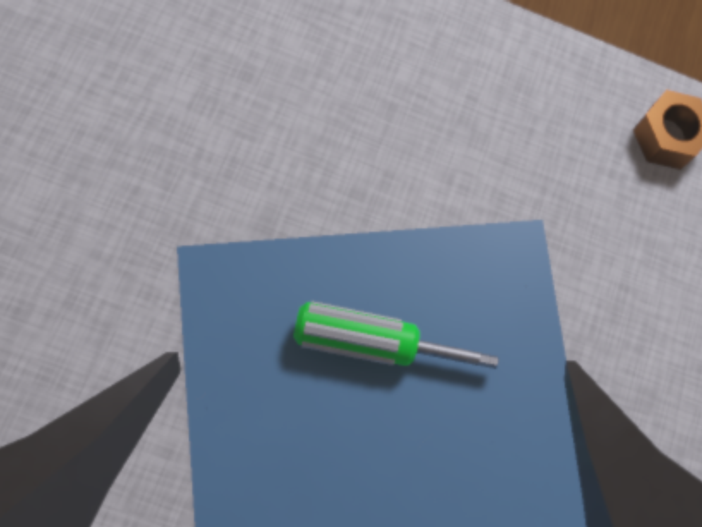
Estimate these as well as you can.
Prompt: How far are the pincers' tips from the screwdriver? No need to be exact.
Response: ~190 mm.

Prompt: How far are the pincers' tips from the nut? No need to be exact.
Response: ~339 mm.

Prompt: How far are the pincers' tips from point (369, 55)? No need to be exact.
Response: ~299 mm.

